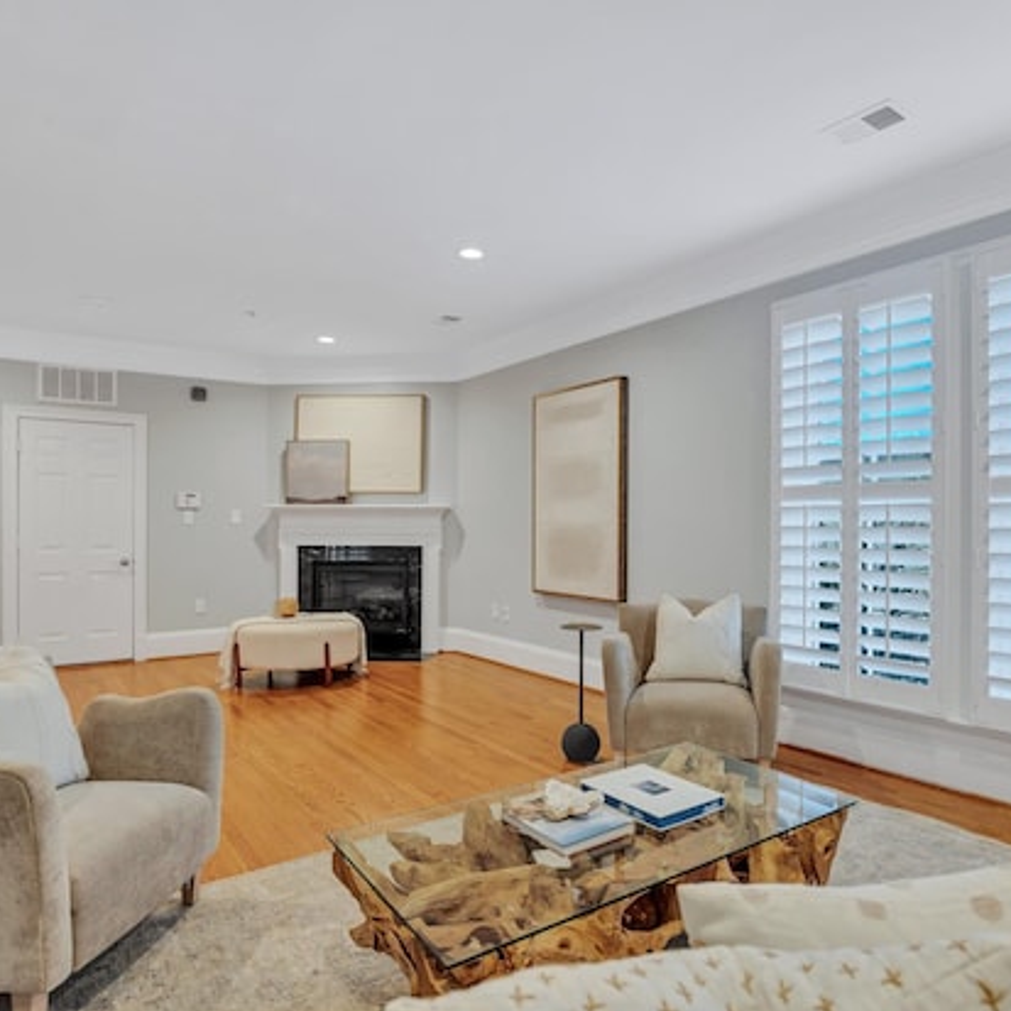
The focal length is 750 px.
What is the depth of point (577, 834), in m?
1.893
